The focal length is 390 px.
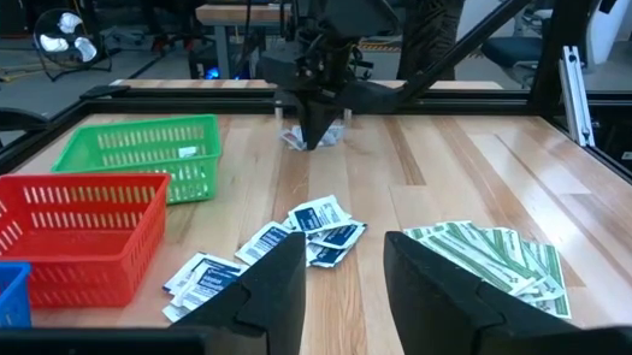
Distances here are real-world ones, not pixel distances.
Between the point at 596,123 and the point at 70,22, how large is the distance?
415.3cm

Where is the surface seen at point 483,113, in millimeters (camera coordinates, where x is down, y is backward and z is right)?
(-102, -626, 268)

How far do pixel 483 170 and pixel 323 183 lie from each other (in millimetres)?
196

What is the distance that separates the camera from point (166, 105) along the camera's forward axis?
626 millimetres

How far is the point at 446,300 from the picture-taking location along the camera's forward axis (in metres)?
0.068

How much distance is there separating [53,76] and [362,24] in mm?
4059

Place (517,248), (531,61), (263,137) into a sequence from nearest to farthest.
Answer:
(517,248)
(263,137)
(531,61)

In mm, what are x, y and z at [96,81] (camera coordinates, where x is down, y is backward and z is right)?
(-878, -3530, -2000)

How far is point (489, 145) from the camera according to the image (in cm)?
53.2

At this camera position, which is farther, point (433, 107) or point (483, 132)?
point (433, 107)

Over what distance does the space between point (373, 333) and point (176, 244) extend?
190 millimetres

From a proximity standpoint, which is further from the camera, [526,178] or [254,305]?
[526,178]

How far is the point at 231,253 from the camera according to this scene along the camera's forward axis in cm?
33.8

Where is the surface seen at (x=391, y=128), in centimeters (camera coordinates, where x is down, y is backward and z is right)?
(-7.3, -58.2, 11.2)

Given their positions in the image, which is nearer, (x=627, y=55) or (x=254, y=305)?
(x=254, y=305)

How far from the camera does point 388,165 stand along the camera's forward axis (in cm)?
48.0

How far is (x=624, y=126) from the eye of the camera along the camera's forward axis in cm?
61.6

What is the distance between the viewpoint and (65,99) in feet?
10.303

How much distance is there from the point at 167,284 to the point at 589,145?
549 mm

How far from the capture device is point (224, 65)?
5.977 feet

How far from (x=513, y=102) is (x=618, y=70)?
3792 millimetres

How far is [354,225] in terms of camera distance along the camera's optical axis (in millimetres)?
363

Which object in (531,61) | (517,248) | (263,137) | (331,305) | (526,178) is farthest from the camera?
(531,61)
